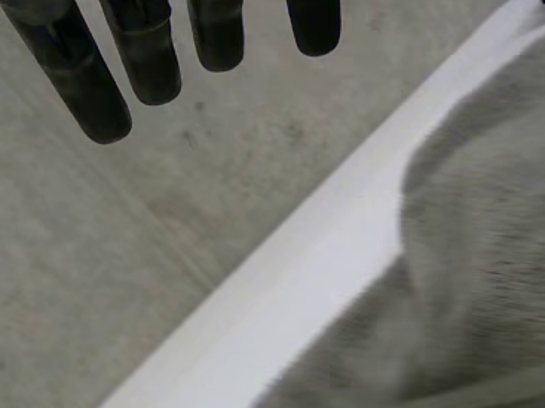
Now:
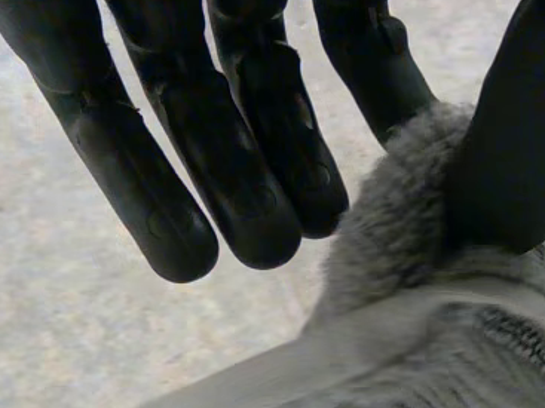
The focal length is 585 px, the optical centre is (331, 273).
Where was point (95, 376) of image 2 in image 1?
out of view
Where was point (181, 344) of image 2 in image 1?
[14, 281]
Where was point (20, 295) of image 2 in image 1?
out of view
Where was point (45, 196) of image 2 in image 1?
out of view
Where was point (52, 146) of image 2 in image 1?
out of view
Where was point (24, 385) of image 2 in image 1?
out of view
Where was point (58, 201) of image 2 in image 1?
out of view
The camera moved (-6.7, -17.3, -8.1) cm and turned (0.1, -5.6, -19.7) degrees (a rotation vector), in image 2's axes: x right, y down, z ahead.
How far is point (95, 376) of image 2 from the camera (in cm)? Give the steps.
Same point in image 1: out of view, so can't triangulate
Depth by eye ≈ 65.7 cm
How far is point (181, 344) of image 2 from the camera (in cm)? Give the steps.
Same point in image 1: (14, 281)
Lens distortion: small
With the camera's turn undone = (14, 281) rotated by (-0.1, 5.6, 19.7) degrees = (98, 189)
Disparity in y = 189 - 344 = -155 px
Pixels from centre = 189 - 273 = -84 px
Depth = (focal length · move down - pixels from centre · move ahead) / disparity = (585 · (-17.3) - (-84) · (-8.1)) / (-155) = (-10120.5 - 680.4) / (-155) = -10800.9 / (-155) = 69.7 cm
